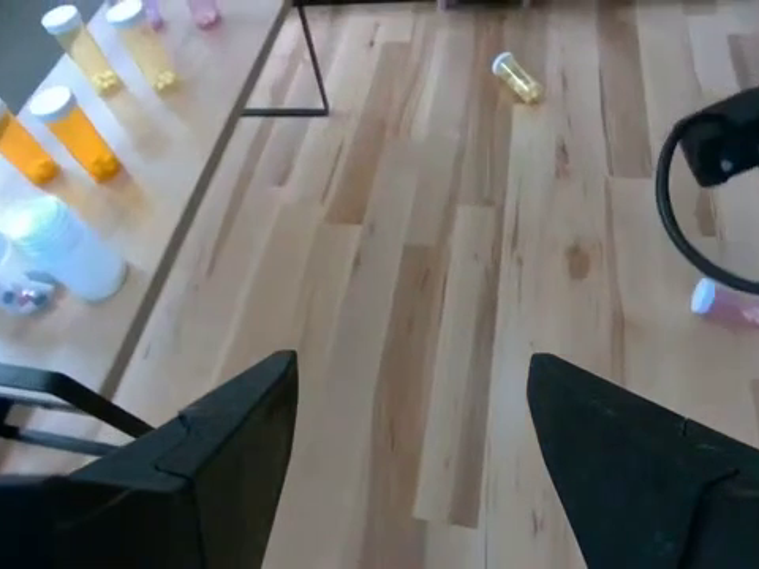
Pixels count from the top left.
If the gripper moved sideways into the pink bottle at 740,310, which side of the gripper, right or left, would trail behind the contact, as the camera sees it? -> Left.
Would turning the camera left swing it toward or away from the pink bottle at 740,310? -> Away from.
